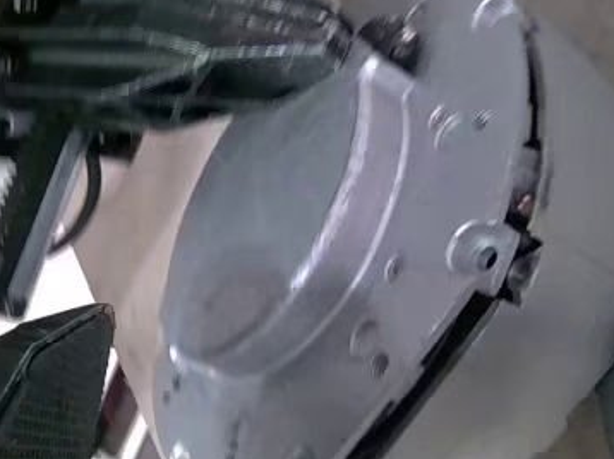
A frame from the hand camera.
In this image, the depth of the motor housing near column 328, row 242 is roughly 0.09 meters.
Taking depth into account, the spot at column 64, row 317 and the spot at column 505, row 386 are 0.06 meters apart.
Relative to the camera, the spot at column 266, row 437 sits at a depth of 0.09 meters.
